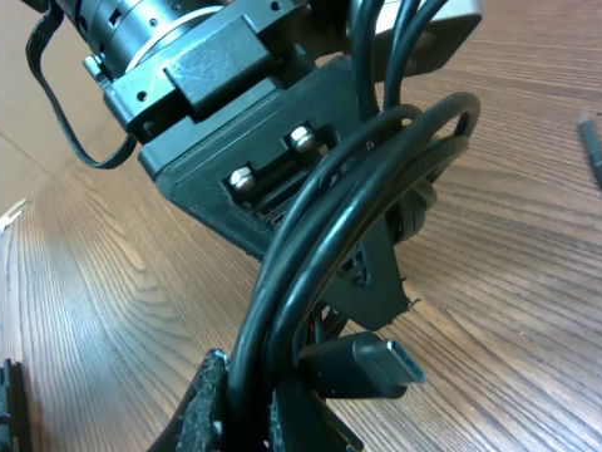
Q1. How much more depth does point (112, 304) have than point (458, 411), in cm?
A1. 20.7 centimetres

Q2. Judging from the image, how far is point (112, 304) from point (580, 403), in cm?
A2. 44.0 centimetres

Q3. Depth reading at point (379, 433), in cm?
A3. 26.8 centimetres

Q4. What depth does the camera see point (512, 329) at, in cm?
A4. 27.0 centimetres

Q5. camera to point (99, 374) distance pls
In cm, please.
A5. 40.9 centimetres

